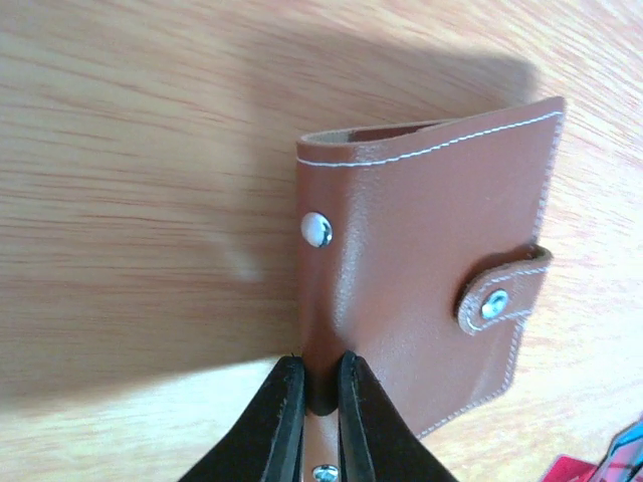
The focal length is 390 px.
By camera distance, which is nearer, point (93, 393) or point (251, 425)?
point (251, 425)

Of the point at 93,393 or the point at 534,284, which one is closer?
the point at 93,393

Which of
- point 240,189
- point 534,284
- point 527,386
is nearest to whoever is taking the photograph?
point 240,189

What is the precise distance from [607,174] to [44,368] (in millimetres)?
179

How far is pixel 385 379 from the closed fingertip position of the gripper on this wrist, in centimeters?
1.8

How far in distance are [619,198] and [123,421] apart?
0.183 m

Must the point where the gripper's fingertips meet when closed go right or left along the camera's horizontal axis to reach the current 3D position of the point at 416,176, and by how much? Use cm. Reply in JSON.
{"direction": "right", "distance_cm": 1.9}

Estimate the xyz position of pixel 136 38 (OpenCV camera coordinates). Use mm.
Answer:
(-30, -33, 65)

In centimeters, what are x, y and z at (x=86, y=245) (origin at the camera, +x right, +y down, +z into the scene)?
(-4.3, 0.1, 7.3)

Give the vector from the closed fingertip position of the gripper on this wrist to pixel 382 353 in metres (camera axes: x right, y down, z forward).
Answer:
(0.015, -0.005, 0.002)

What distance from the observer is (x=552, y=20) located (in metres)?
0.103

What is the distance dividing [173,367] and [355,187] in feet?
0.194

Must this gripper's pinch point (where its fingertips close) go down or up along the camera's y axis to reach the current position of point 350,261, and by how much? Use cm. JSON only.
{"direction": "up", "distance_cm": 2.9}

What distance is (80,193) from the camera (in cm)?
6.9

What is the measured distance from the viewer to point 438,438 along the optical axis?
157mm

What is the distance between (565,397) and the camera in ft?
0.655

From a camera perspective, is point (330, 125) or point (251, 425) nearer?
point (251, 425)

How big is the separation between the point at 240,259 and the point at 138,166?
0.029m

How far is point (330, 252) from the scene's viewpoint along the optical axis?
7.9cm

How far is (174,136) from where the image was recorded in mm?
73

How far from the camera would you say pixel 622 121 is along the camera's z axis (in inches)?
5.27

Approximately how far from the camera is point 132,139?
70mm

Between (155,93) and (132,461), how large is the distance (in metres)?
0.086

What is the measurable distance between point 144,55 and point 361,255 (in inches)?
2.11

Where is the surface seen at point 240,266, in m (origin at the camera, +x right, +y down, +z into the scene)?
(-0.018, 0.006, 0.089)

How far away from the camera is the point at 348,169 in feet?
0.235

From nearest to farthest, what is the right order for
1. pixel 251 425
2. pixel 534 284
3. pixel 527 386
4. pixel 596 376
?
pixel 251 425
pixel 534 284
pixel 527 386
pixel 596 376
